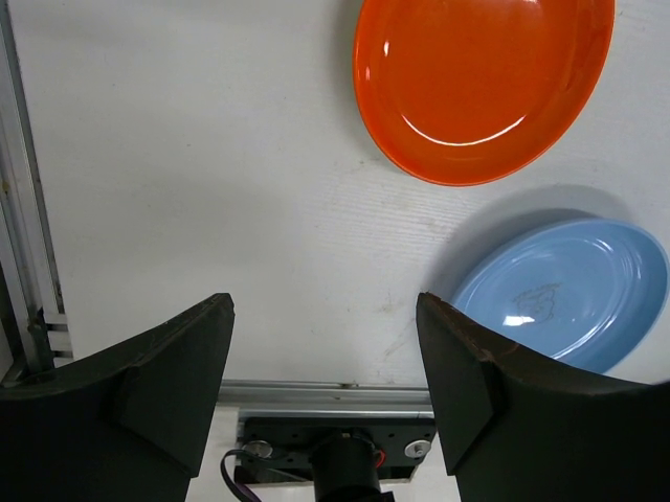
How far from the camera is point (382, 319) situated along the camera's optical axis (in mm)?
346

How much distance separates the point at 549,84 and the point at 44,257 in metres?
0.362

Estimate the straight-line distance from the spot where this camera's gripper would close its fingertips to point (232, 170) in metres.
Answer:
0.148

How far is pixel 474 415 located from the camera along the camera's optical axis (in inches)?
3.37

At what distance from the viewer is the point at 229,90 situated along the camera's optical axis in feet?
0.782

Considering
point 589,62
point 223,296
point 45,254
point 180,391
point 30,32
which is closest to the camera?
point 180,391

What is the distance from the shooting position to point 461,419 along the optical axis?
9.5 cm

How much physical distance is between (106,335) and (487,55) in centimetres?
33.4

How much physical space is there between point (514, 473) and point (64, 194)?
287 millimetres

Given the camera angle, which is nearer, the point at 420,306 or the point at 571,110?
the point at 420,306

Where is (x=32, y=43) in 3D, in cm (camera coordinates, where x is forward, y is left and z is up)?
(21.4, 16.1, 11.3)

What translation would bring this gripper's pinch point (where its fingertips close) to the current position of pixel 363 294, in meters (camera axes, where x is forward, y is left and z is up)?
(0.180, -0.026, -0.014)

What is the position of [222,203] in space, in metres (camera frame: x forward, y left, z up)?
(0.274, 0.077, 0.036)

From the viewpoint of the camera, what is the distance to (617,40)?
0.829ft

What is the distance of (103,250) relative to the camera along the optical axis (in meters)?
0.280

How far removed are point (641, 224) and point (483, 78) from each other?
0.197 meters

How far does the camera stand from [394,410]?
0.411 metres

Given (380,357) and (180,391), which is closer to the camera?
(180,391)

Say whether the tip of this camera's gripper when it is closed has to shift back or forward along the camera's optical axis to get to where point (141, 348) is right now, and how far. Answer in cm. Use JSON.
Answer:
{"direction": "back", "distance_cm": 5.7}

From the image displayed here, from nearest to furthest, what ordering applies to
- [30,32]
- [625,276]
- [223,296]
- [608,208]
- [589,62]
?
[223,296] → [30,32] → [589,62] → [608,208] → [625,276]

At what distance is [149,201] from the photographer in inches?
10.50

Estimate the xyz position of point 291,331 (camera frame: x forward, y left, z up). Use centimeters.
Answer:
(33.9, 3.8, -6.1)

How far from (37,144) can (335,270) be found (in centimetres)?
20.6

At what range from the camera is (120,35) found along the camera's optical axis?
21.7 cm

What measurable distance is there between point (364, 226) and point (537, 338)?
0.207 m

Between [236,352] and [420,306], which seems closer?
[420,306]

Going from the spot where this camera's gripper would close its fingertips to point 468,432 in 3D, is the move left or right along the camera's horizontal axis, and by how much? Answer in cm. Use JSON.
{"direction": "right", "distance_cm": 3.5}
